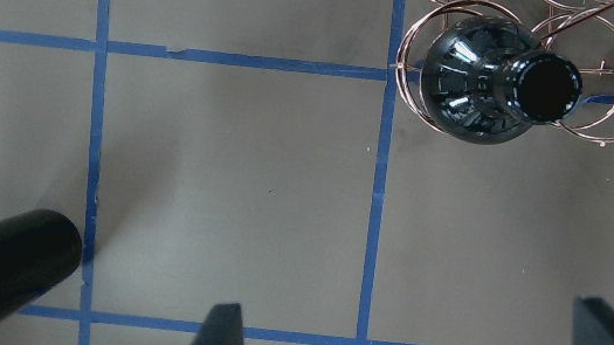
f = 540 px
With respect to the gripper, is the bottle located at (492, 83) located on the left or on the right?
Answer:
Right.
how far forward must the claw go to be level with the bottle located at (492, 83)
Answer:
89mm.
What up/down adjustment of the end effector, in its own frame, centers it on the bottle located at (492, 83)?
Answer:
64mm up.
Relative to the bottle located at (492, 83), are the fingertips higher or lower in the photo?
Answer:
Lower.
